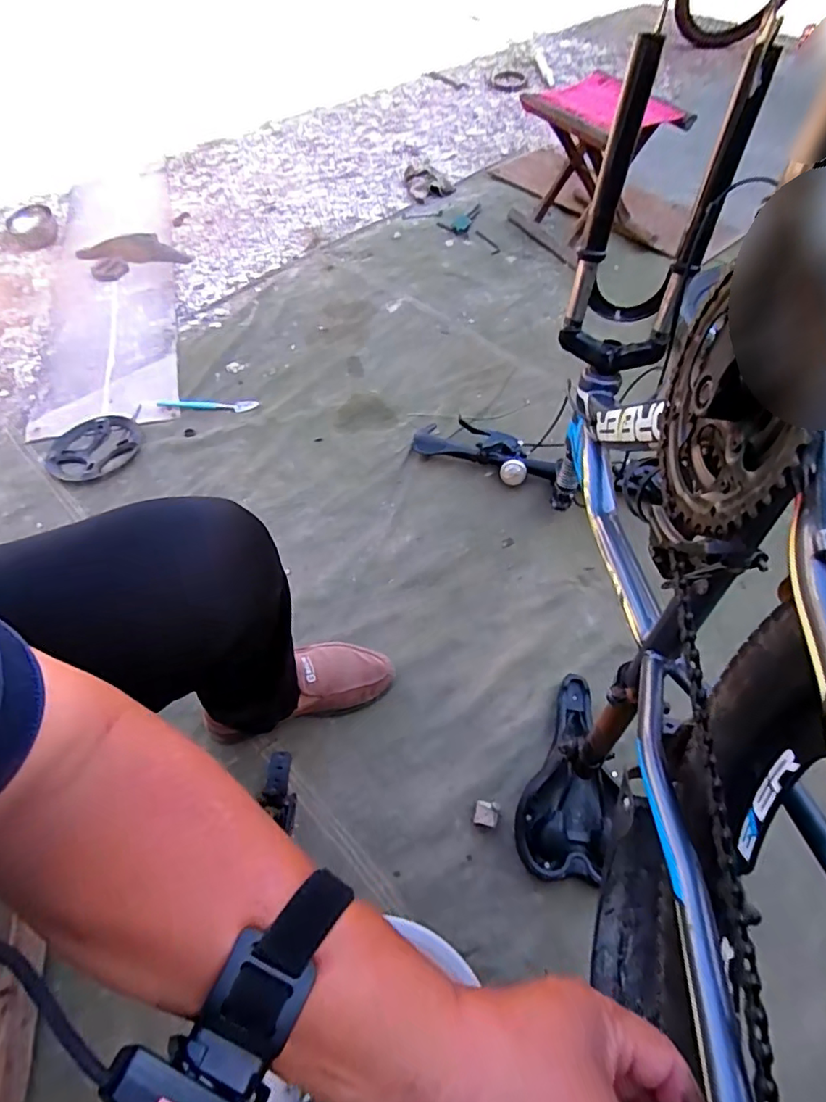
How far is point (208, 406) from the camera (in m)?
1.143
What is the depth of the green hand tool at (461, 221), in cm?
150.1
